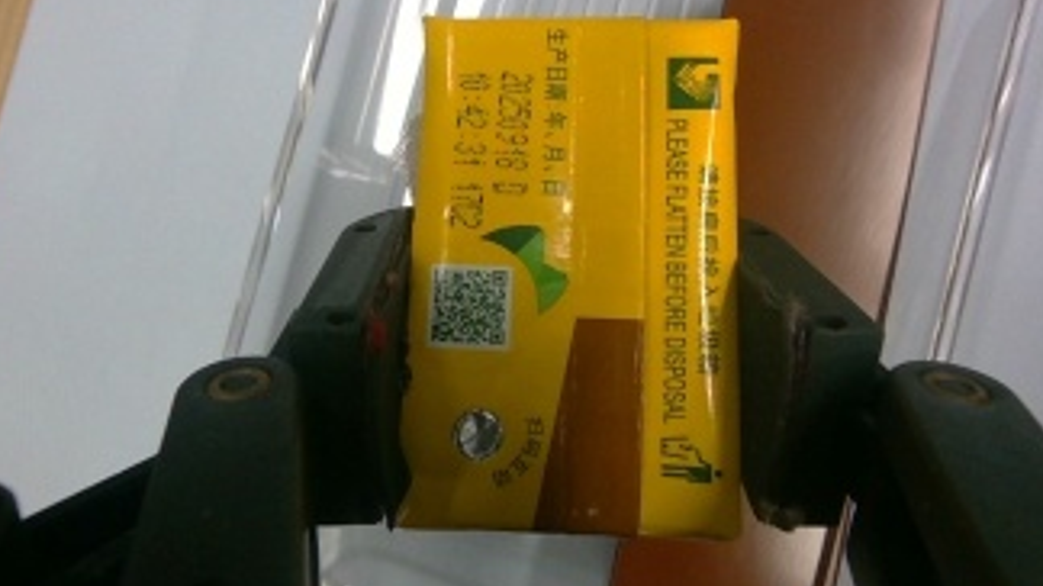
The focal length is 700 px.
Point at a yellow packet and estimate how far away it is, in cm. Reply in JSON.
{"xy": [571, 429], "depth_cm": 8.9}
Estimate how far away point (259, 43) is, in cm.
27.0
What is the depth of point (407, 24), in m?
0.256
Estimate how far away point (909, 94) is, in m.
0.157
